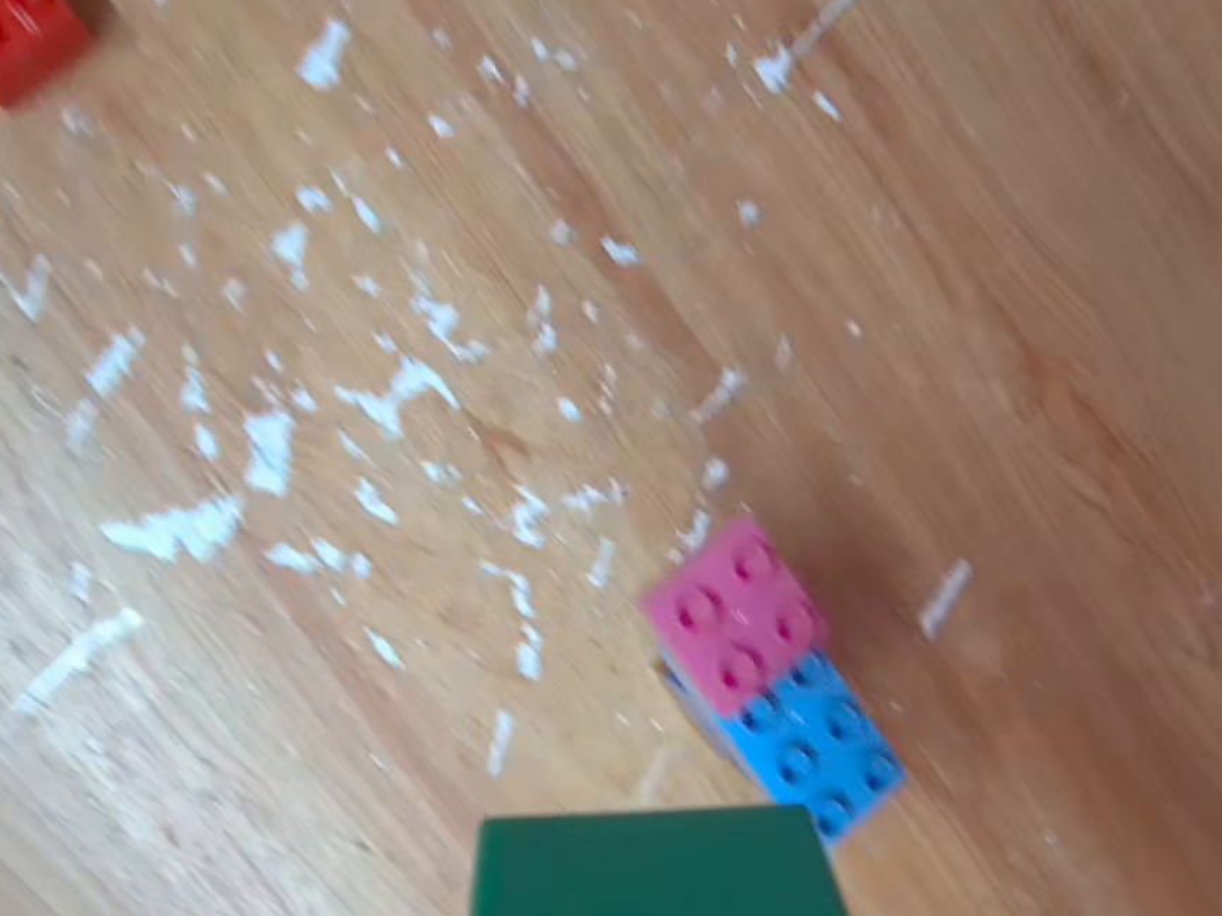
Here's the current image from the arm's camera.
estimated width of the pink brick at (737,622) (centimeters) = 3.4
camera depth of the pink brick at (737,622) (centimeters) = 22.2
